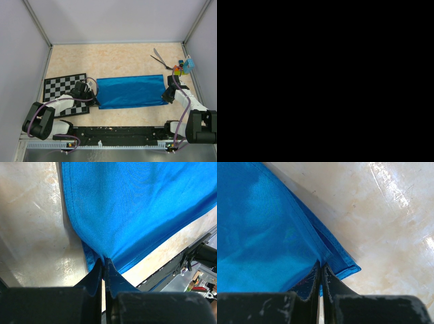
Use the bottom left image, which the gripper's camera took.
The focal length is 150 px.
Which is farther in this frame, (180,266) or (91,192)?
(180,266)

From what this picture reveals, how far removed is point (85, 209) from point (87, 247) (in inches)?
1.50

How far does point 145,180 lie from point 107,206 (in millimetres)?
51

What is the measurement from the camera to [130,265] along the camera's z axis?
201 millimetres

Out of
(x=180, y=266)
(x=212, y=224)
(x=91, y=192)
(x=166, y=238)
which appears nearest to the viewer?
(x=91, y=192)

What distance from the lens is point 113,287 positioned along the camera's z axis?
7.7 centimetres

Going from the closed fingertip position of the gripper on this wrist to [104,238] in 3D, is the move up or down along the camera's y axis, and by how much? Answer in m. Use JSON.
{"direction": "up", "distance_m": 0.024}

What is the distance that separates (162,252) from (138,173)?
0.200 m

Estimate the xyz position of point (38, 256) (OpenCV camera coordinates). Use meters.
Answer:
(-0.054, 0.011, 0.110)

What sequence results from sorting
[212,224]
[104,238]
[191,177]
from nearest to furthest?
[104,238], [191,177], [212,224]

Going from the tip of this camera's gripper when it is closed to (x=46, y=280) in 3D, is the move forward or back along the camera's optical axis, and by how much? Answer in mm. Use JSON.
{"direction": "back", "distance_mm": 22}

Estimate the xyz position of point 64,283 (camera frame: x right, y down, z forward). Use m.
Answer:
(-0.044, 0.041, 0.146)

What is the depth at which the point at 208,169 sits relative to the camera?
9.50 inches

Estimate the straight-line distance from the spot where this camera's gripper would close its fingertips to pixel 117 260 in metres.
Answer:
0.038

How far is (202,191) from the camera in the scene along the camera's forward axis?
26.8cm

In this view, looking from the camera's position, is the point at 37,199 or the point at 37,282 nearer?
the point at 37,199

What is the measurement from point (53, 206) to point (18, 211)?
22 mm

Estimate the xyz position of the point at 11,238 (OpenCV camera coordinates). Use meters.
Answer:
(-0.061, -0.003, 0.090)

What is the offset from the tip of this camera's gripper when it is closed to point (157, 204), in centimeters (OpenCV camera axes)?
(6.6, -6.9, 3.8)

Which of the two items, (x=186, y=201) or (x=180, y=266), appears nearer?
(x=186, y=201)

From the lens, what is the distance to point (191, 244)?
442 millimetres

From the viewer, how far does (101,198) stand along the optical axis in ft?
0.401

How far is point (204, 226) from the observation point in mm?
442

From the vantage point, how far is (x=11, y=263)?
0.321 ft

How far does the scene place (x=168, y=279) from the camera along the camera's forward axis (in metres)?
0.440

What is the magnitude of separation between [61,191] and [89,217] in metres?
0.033

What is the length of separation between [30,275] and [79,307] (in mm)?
99
